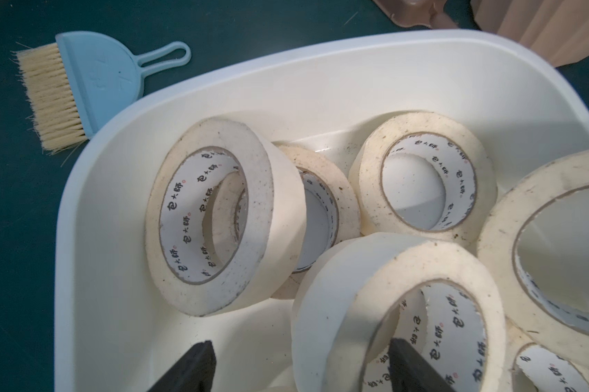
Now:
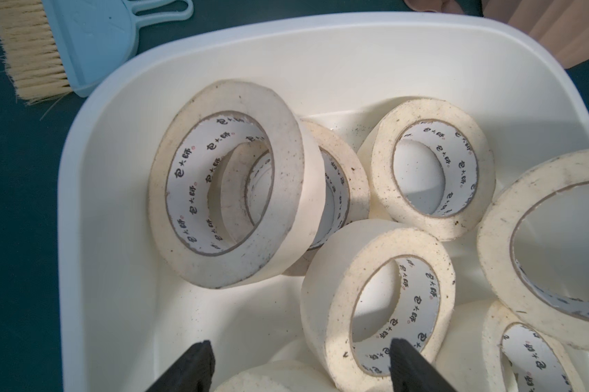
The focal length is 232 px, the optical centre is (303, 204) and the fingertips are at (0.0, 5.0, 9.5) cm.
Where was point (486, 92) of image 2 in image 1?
[477, 100]
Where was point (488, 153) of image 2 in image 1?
[486, 160]
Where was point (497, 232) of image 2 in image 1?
[497, 244]
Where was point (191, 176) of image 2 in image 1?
[185, 207]
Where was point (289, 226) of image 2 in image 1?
[262, 253]
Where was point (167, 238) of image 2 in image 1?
[160, 268]
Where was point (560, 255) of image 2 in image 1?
[578, 265]
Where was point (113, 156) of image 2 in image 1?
[108, 197]
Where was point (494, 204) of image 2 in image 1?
[491, 214]
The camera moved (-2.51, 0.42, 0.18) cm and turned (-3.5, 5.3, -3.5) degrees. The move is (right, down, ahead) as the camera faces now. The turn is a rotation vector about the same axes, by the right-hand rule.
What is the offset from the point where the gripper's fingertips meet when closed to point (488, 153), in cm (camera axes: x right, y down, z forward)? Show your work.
Match in image 1: (486, 160)
Lens distortion: small
Corrected for the turn = (486, 160) rotated by (3.5, -5.3, 3.5) degrees = (458, 159)
Disparity in x = 458 - 488 = -30 px
Pixels from centre = 458 - 303 = 155 px
Depth = (focal length × move right - pixels from centre × move ahead) / disparity = (232 × (-2.51) - 155 × 0.18) / (-30) = (-582.32 - 27.9) / (-30) = -610.22 / (-30) = 20.3 cm
Right of the camera ≈ 16.2 cm
Down from the camera ≈ -4.2 cm
Offset = (right, down, depth) - fingertips = (16.2, -4.2, 20.3) - (0.0, 5.0, 9.5) = (16.2, -9.2, 10.8) cm
Would the fingertips close on that exact spot? no
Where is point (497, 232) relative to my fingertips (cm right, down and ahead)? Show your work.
Match in image 1: (497, 244)
Lens distortion: small
Corrected for the turn = (497, 244) rotated by (3.5, -5.3, 3.5) degrees = (459, 238)
Disparity in x = 459 - 497 = -38 px
Pixels from centre = 459 - 303 = 156 px
Depth = (focal length × move right - pixels from centre × move ahead) / disparity = (232 × (-2.51) - 156 × 0.18) / (-38) = (-582.32 - 28.08) / (-38) = -610.4 / (-38) = 16.1 cm
Right of the camera = (x - centre x) × depth / focal length = (497 - 303) × 16.1 / 232 = 13.5 cm
Down from the camera = (y - centre y) × depth / focal length = (232 - 204) × 16.1 / 232 = 1.9 cm
Offset = (right, down, depth) - fingertips = (13.5, 1.9, 16.1) - (0.0, 5.0, 9.5) = (13.5, -3.1, 6.6) cm
Would the fingertips close on that exact spot? no
